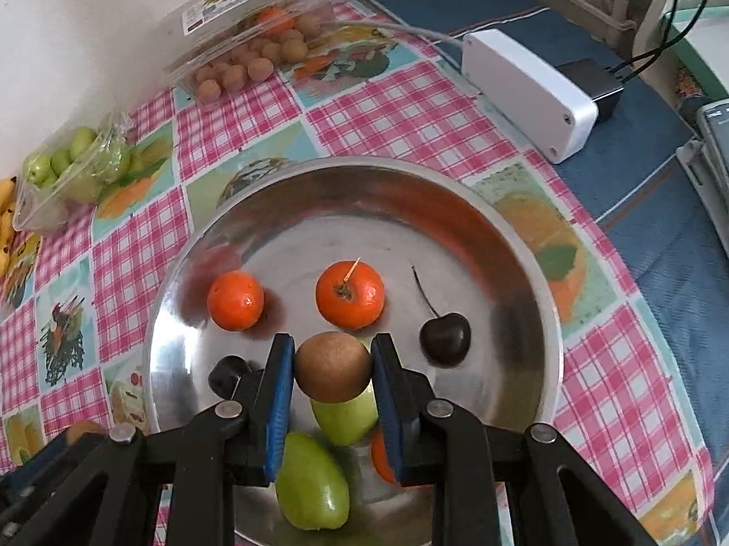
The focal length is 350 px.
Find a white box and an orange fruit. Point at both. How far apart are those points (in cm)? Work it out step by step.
White box: pixel (526, 95), depth ~ 19.2 cm
Orange fruit: pixel (350, 295), depth ~ 17.4 cm
Offset across the image ~ 18.0 cm
Depth offset = 19.2 - 17.4 = 1.8 cm
Distance = sqrt(offset across the image**2 + depth offset**2) = sqrt(18.0**2 + 1.8**2) = 18.1 cm
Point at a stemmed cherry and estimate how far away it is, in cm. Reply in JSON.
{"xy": [445, 339], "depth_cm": 16.4}
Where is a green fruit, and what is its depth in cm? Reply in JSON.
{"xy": [348, 418], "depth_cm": 14.9}
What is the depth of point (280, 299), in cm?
21.8
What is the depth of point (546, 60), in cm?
24.0
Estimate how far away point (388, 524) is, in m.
0.138
